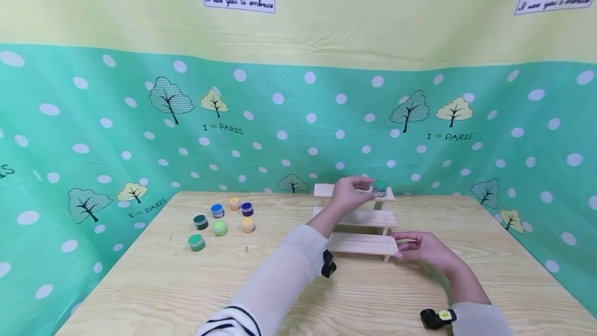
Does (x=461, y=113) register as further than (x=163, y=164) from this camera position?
No

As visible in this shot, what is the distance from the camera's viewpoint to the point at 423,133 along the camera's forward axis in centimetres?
59.8

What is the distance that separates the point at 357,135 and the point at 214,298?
21.23 inches

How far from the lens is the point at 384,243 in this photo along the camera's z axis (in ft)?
1.678

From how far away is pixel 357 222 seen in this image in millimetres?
513

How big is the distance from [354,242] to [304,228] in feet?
0.616

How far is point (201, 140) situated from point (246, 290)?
459mm

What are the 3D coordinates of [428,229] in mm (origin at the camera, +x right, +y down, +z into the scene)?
(343, 184, 590)

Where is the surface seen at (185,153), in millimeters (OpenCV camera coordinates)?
(-346, -48, 645)

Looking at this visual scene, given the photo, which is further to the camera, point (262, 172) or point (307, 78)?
point (262, 172)

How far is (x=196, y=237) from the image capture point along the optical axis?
0.548m

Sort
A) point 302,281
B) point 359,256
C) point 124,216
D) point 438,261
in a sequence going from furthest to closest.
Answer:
point 124,216 > point 359,256 > point 438,261 > point 302,281

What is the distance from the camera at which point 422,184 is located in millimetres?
679

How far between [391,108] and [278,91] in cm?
29.1

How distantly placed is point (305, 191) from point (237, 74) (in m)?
0.434

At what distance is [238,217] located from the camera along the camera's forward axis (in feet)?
2.110

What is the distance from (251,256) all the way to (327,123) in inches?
16.28

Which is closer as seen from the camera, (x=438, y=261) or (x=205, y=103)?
(x=438, y=261)

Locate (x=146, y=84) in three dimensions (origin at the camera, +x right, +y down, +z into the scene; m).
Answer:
(-0.361, -0.216, 0.506)

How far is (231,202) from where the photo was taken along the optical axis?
0.665m

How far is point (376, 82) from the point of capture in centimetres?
50.5

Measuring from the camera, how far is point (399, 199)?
0.718 meters

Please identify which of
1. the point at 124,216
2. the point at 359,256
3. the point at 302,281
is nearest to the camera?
the point at 302,281
